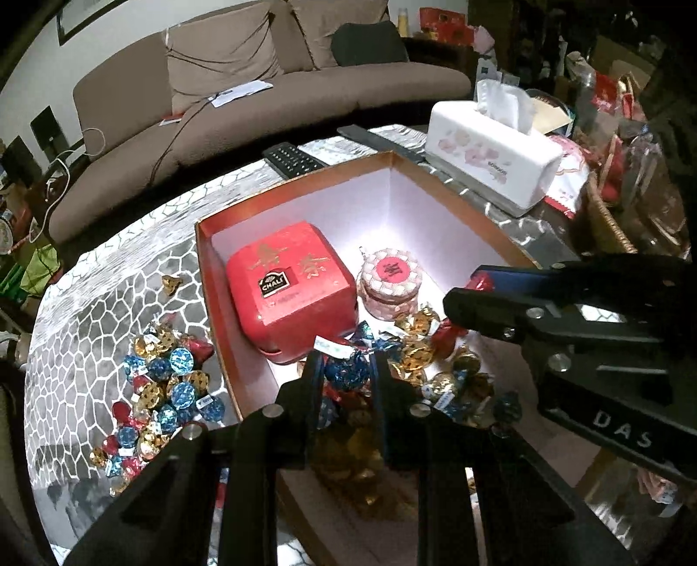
- farther object (the point at 434,421 | the point at 523,414): The point at 523,414
- estimated depth of the point at 433,286: 22.4 centimeters
- camera depth of the point at 534,162: 21.0 centimeters
- line length the point at 434,421 to the point at 433,286: 16.5 centimeters
